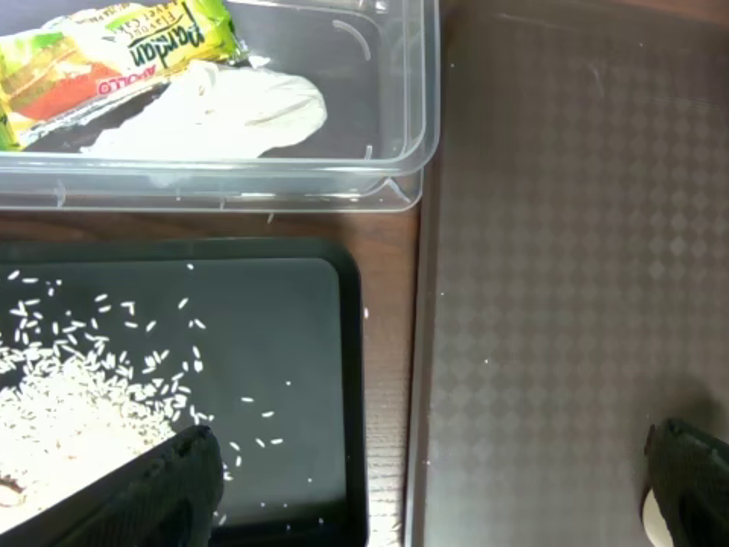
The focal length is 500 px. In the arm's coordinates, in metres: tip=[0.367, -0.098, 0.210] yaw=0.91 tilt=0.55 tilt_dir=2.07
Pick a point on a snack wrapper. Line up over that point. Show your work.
Snack wrapper: at (59, 70)
Going straight down, the gripper lands at: (344, 343)
Gap right in the picture ≈ -0.152 m
Gap up in the picture ≈ 0.145 m
Picture right, in the arm's axes = (cos(yaw), sin(yaw)) = (cos(0.91), sin(0.91)) = (0.614, 0.790)
Picture up, in the arm's axes = (-sin(yaw), cos(yaw)) = (-0.790, 0.614)
Move = gap right × picture right + gap up × picture up = -0.152 × (0.614, 0.790) + 0.145 × (-0.790, 0.614) = (-0.208, -0.031) m
Target = tip + move = (0.367, -0.098) + (-0.208, -0.031) = (0.159, -0.129) m
Length of the move = √((-0.208)² + (-0.031)²) = 0.210 m
Lined up before the move (within 0.02 m)? 0.210 ≥ 0.02, so no
